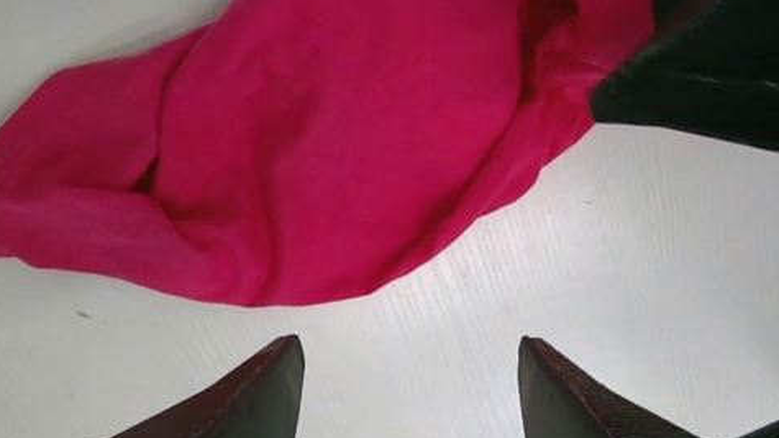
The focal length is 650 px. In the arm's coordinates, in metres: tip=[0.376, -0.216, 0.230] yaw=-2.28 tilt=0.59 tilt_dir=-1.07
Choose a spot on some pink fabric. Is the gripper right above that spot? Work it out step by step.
Pink fabric: at (420, 36)
Going straight down, the gripper lands at: (323, 178)
Gap right in the image ≈ 0.051 m
Gap up in the image ≈ 0.070 m
Image right, in the arm's axes = (cos(yaw), sin(yaw)) = (cos(-2.28), sin(-2.28)) = (-0.651, -0.759)
Image up, in the arm's axes = (-sin(yaw), cos(yaw)) = (0.759, -0.651)
Move = gap right × image right + gap up × image up = 0.051 × (-0.651, -0.759) + 0.070 × (0.759, -0.651) = (0.020, -0.084) m
Target = tip + move = (0.376, -0.216) + (0.020, -0.084) = (0.396, -0.300) m
Distance to move = √(0.020² + (-0.084)²) = 0.086 m
Lined up (within 0.02 m)? 0.086 ≥ 0.02, so no
